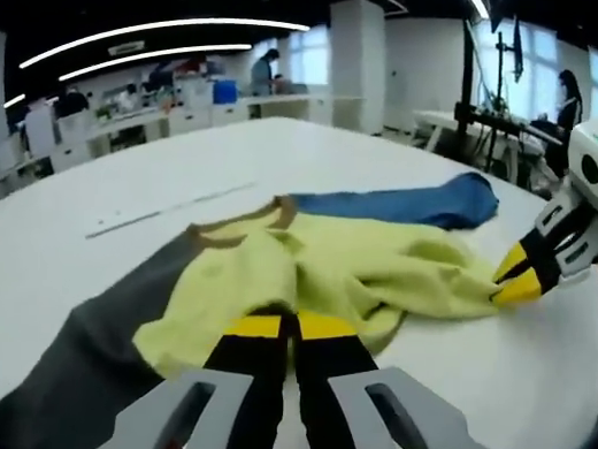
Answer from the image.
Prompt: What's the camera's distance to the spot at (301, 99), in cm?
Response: The spot at (301, 99) sits about 258.4 centimeters away.

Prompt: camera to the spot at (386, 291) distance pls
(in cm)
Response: The depth is 16.0 centimeters.

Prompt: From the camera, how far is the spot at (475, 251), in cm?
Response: 22.1 centimeters, roughly.

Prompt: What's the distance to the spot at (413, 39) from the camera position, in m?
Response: 2.999 meters or so.

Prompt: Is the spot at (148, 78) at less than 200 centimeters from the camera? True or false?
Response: false

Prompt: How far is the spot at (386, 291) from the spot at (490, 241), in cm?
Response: Close to 19.4 centimeters.

